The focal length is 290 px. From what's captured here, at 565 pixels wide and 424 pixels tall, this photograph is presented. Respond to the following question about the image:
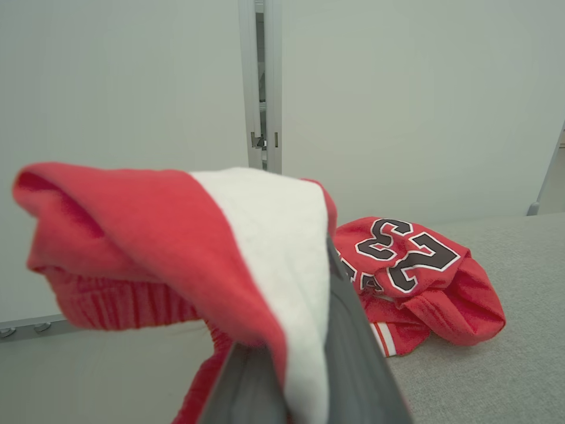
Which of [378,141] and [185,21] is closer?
[185,21]

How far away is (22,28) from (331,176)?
665 millimetres

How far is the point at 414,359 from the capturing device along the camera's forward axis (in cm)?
26.1

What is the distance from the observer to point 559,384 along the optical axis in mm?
222

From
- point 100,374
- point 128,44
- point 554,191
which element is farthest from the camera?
point 554,191

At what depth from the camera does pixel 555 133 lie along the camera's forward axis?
2.736 feet

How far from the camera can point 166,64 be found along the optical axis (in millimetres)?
564

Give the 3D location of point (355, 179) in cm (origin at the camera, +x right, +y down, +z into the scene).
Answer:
(19.2, -8.5, 74.7)

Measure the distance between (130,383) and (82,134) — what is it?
52.6cm

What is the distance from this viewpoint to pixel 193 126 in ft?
2.030

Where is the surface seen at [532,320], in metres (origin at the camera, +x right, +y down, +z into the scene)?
(0.267, 0.116, 0.287)

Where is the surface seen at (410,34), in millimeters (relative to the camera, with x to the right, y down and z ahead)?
(293, -406, 634)

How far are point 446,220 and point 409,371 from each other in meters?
0.742

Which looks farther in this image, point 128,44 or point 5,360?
point 5,360

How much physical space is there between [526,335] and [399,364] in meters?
0.138

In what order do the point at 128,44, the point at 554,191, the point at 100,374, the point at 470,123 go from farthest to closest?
1. the point at 554,191
2. the point at 470,123
3. the point at 100,374
4. the point at 128,44

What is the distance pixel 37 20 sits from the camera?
49.1 cm

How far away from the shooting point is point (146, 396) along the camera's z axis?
1.936 feet

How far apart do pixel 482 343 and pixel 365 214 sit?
0.539 m

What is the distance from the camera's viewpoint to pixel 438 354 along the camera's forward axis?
0.859ft

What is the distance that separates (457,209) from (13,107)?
1.106m

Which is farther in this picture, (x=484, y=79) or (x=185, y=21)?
(x=484, y=79)

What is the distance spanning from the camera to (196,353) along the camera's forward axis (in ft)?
2.249
